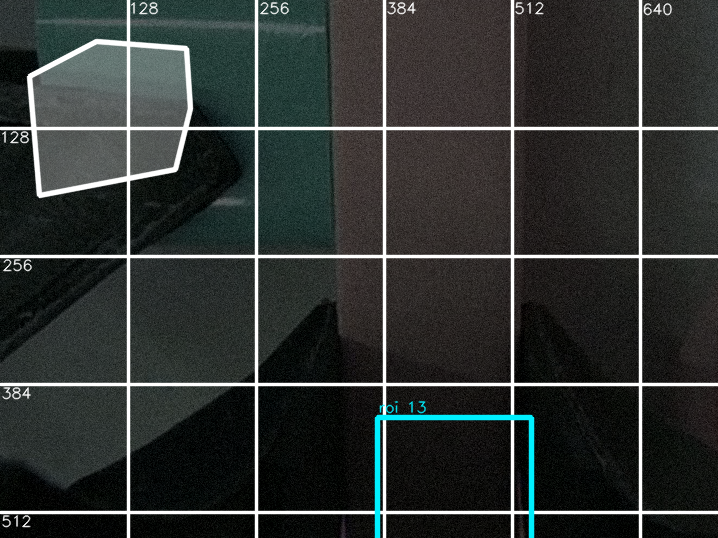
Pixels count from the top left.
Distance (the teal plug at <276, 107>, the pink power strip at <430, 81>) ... 0.9 inches
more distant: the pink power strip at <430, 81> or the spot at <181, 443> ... the pink power strip at <430, 81>
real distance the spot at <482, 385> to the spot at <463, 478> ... 0.6 inches
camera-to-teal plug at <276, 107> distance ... 4.8 inches
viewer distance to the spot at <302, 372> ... 4.4 inches
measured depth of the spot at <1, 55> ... 6.2 inches
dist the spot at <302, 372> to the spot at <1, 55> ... 3.5 inches
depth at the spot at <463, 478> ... 5.1 inches
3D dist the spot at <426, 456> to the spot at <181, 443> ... 2.0 inches
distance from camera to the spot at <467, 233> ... 4.7 inches
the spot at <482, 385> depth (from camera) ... 5.0 inches
